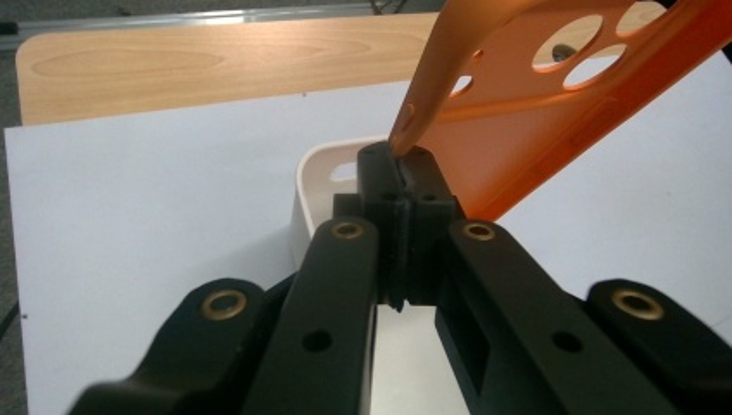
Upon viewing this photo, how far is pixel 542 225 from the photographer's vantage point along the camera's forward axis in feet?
1.076

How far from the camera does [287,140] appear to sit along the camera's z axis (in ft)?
0.951

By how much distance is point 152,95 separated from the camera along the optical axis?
0.292m

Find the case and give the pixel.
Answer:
[560,111]

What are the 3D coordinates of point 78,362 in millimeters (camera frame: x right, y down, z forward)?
(-160, 86, 207)

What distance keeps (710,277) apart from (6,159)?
58.6 cm

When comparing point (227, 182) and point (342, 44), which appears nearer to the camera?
point (227, 182)

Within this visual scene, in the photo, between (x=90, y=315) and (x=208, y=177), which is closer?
(x=90, y=315)

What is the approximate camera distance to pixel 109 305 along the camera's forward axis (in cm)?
22.0

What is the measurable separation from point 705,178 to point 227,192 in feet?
1.639

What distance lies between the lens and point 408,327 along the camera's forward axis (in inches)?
10.33

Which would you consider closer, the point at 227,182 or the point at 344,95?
the point at 227,182

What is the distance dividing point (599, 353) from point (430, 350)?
8.84 inches

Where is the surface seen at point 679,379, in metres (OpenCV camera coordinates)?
(0.042, 0.023, 0.050)

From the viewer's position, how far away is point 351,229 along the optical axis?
0.277 feet

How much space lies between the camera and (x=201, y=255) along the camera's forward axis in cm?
24.4

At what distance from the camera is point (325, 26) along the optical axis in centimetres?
36.2

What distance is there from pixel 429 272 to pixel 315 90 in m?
0.278
